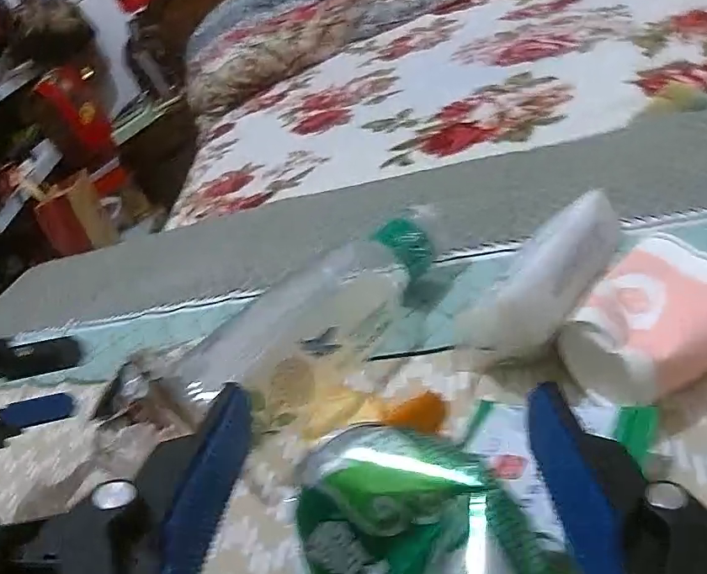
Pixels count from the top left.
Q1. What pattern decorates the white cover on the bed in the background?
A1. Red and pink flowers with leaves

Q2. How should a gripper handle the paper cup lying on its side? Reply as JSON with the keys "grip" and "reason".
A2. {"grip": "light, even pressure around the sides", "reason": "its thin wall could easily be crushed"}

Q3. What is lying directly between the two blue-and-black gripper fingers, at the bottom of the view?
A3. A shiny green can is between the gripper fingers.

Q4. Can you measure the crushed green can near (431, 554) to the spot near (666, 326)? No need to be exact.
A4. Approximately 136 millimeters.

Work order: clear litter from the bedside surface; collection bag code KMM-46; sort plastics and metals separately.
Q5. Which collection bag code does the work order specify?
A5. KMM-46

